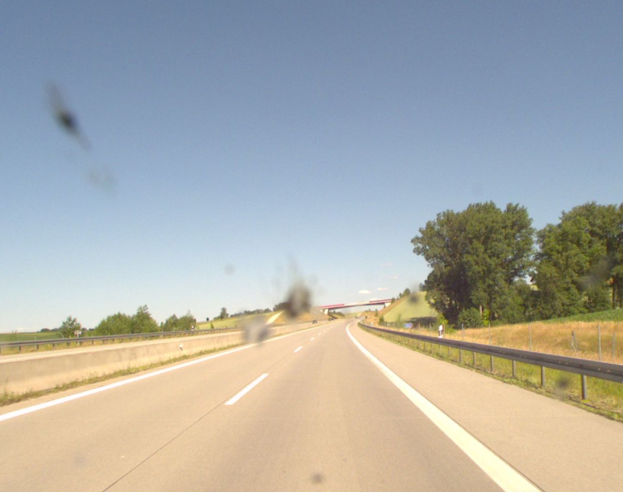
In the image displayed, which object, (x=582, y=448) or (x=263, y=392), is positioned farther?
(x=263, y=392)

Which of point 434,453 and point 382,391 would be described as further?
point 382,391

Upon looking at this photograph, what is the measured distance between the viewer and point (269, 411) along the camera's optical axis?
9.04 m

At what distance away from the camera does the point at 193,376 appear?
602 inches

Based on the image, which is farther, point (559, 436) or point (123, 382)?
point (123, 382)

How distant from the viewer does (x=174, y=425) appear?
7.79 meters

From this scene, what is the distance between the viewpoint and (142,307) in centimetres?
7175

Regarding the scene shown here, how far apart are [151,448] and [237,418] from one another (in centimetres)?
212

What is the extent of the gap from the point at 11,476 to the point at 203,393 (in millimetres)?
6276

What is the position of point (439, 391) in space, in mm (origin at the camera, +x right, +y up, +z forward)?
(2773, -3107, 11242)

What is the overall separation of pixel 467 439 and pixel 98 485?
4.37 m

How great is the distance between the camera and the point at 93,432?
7.39 metres

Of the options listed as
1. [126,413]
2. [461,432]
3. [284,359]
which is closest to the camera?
[461,432]

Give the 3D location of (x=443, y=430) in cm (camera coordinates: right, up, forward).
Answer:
(181, -251, 705)

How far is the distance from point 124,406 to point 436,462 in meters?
6.63

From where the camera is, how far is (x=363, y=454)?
5858 millimetres

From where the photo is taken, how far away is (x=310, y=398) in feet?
34.3

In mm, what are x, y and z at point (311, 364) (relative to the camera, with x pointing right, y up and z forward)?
(-9, -4264, 19075)

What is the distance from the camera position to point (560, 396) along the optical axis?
10062 millimetres

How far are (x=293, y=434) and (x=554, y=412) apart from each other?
439 cm

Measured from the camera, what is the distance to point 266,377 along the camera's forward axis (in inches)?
575

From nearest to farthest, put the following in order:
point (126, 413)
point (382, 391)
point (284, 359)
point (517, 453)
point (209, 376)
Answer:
point (517, 453) < point (126, 413) < point (382, 391) < point (209, 376) < point (284, 359)

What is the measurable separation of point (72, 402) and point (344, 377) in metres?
6.91
